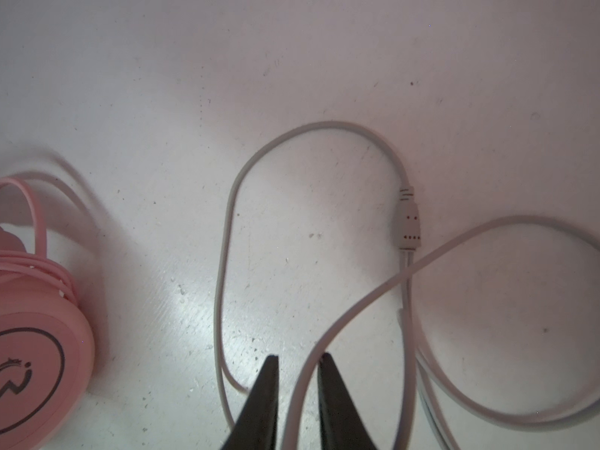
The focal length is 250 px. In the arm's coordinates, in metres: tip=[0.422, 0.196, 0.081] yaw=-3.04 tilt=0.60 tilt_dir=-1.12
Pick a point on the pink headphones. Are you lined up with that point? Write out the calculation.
Pink headphones: at (24, 350)
Going straight down, the gripper lands at: (320, 318)
Gap right in the picture ≈ -0.177 m
Gap up in the picture ≈ -0.016 m
Picture right, in the arm's axes = (cos(yaw), sin(yaw)) = (cos(-3.04), sin(-3.04)) = (-0.995, -0.101)
Picture up, in the arm's axes = (-sin(yaw), cos(yaw)) = (0.101, -0.995)
Move = gap right · picture right + gap up · picture up = -0.177 · (-0.995, -0.101) + (-0.016) · (0.101, -0.995) = (0.174, 0.034) m
New position = tip + move = (0.422, 0.196) + (0.174, 0.034) = (0.596, 0.230) m
Distance to move = √(0.174² + 0.034²) = 0.177 m
Lined up (within 0.02 m)? 0.177 ≥ 0.02, so no
